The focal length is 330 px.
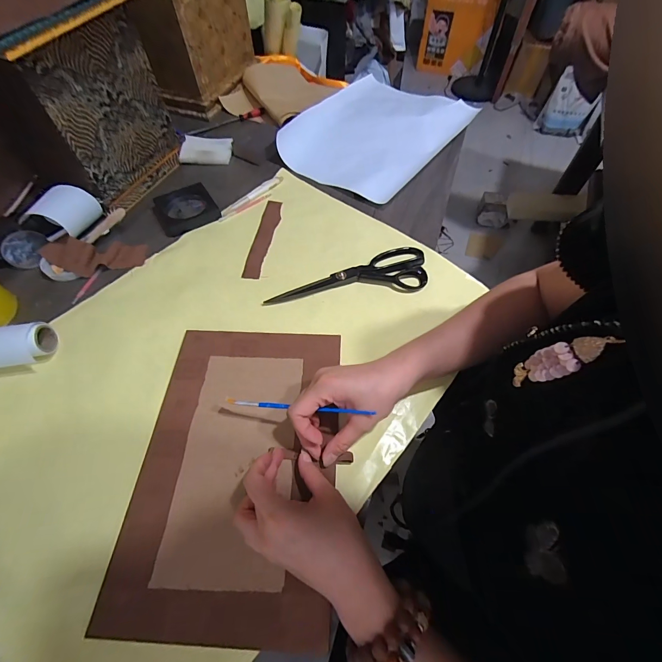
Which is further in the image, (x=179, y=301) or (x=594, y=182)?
(x=594, y=182)

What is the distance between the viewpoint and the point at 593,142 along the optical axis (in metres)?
1.246

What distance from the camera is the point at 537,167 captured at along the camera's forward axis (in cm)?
175.9

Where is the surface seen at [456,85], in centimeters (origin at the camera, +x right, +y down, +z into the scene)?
(85.0, -166.1, 223.7)

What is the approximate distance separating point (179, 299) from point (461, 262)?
132.0cm

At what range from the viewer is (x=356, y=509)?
1.094ft

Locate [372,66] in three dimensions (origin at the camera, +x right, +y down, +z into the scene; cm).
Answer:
(16.8, -106.9, 133.6)

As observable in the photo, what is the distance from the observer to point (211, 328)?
44.7cm

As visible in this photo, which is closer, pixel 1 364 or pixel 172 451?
pixel 172 451

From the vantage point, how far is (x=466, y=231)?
5.069ft

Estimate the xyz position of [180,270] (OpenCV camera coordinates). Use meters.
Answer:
(-0.229, -0.091, 0.503)

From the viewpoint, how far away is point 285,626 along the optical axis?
282 mm

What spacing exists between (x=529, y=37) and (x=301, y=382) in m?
2.569

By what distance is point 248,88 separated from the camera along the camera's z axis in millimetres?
805

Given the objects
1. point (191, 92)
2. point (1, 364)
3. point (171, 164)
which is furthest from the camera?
point (191, 92)

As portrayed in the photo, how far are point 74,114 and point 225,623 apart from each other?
0.644 meters

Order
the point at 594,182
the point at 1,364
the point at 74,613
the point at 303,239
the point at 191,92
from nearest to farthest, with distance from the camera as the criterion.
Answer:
the point at 74,613
the point at 1,364
the point at 303,239
the point at 191,92
the point at 594,182

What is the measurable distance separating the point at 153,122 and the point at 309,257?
0.379 m

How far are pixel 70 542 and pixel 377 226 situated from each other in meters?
0.553

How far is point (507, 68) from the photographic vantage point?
6.689 ft

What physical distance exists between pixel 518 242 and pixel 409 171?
1113 millimetres

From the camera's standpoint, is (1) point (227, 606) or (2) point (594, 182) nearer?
(1) point (227, 606)

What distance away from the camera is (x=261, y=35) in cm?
98.4
